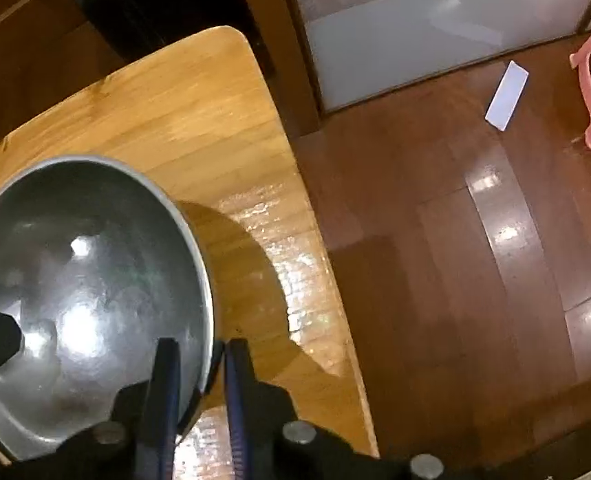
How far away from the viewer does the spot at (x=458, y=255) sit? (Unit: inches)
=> 31.5 inches.
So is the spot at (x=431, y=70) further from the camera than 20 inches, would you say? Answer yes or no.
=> Yes.
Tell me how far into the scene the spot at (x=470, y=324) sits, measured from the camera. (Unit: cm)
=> 77.2 centimetres.
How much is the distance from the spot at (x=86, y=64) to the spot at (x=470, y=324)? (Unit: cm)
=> 117.0 centimetres.
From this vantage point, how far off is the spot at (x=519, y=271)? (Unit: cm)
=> 77.5 centimetres.
